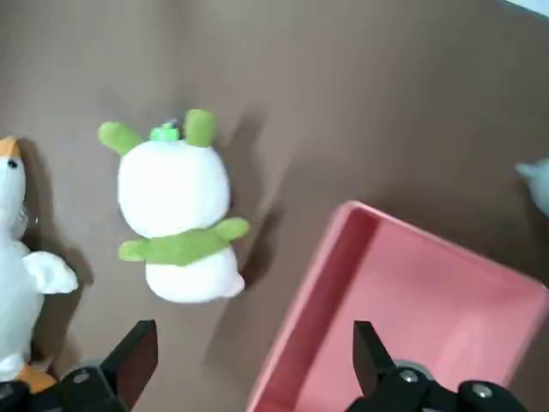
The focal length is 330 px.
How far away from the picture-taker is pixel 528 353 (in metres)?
0.454

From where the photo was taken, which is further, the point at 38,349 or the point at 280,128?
the point at 38,349

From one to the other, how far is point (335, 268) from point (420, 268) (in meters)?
0.117

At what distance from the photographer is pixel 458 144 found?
44.0cm

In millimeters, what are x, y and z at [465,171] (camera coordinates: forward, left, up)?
(441, -254, 49)

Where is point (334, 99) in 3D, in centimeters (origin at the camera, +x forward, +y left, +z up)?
(44.3, -7.8, 14.5)

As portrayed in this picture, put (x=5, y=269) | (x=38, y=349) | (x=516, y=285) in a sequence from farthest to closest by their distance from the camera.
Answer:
(x=38, y=349)
(x=5, y=269)
(x=516, y=285)

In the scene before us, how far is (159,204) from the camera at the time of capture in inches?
14.51

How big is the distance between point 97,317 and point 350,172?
41.4 centimetres

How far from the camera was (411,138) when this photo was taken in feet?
1.450

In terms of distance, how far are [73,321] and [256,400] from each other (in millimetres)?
298

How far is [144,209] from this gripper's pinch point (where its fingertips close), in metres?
0.263

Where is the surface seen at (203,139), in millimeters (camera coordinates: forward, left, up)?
(387, 84, 79)

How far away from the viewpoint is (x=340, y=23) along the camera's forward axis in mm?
436

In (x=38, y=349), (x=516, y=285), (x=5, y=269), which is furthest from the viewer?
(x=38, y=349)

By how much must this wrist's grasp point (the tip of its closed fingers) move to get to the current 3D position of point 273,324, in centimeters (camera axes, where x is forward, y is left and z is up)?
(31.0, -0.5, -11.0)

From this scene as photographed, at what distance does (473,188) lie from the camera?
1.451 feet

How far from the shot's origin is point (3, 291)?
0.405 metres

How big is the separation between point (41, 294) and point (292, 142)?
396 mm

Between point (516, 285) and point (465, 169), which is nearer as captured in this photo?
point (516, 285)

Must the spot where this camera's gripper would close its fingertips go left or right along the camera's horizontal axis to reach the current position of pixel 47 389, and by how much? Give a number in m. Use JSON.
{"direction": "left", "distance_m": 0.060}

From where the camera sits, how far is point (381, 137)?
1.455 ft

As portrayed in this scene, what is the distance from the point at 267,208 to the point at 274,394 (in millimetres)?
258

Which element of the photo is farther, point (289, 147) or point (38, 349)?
point (38, 349)

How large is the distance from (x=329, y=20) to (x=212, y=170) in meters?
0.255

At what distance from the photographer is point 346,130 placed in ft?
1.460

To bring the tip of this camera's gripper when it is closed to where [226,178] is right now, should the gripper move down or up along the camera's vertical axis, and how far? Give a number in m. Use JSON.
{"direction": "up", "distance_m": 0.091}
